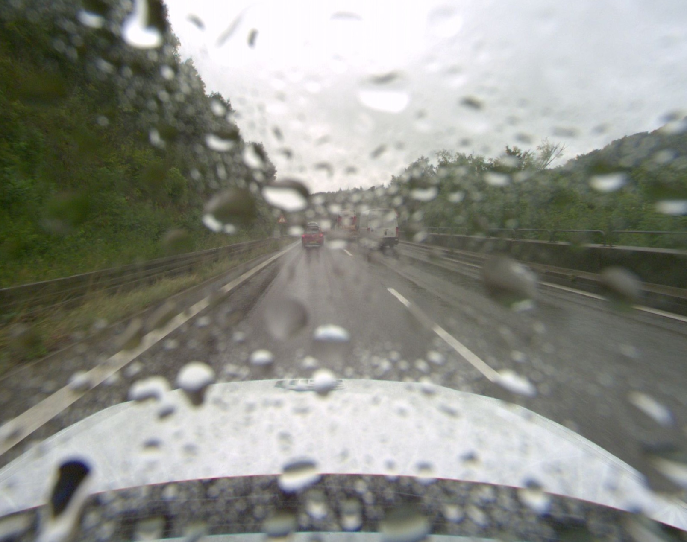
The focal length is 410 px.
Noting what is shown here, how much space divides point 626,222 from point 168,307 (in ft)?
54.5

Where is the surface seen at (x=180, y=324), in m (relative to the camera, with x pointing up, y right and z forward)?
(-0.83, -2.61, 6.46)

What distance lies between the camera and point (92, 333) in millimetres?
5392

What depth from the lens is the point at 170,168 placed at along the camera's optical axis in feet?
92.0

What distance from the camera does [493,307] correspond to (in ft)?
25.8

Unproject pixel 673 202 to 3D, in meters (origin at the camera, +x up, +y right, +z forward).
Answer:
(2.36, 10.85, 14.76)

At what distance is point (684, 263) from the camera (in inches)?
352

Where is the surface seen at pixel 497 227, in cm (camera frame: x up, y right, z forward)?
(240, 804, 2283)

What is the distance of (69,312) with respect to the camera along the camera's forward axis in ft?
18.3

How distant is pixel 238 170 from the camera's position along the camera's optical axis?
189ft

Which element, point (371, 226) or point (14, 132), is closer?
point (14, 132)

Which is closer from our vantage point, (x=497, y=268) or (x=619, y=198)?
(x=497, y=268)

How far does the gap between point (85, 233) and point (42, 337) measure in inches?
376

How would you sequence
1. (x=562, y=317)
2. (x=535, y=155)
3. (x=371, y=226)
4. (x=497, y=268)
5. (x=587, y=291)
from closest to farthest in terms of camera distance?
(x=562, y=317)
(x=587, y=291)
(x=497, y=268)
(x=371, y=226)
(x=535, y=155)

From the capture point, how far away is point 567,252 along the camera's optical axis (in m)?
12.8

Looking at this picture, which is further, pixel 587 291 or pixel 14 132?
pixel 14 132

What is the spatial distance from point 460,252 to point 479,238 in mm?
1107

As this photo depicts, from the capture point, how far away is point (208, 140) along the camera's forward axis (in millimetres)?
42803

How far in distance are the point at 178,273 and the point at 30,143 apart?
688 centimetres

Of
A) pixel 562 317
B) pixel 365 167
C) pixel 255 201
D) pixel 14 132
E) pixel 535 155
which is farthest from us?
pixel 255 201

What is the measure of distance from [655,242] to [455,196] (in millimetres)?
22224

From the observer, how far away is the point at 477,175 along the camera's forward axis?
3129 cm

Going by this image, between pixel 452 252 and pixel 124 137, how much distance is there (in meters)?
17.9
